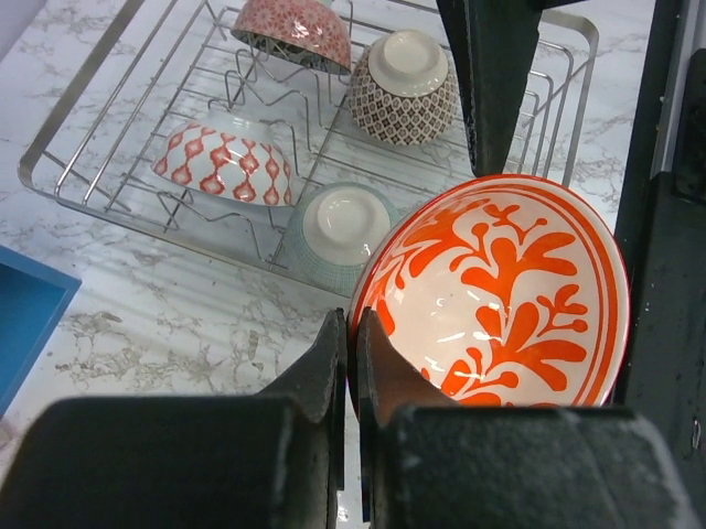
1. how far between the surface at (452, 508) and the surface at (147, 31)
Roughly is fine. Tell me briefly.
618 millimetres
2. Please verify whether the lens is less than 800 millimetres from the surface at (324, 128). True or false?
true
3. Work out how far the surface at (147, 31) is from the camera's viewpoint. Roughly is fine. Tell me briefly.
Approximately 507 millimetres.
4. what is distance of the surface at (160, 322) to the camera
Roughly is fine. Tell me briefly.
401 millimetres.
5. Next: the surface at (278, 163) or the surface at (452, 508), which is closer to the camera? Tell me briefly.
the surface at (452, 508)
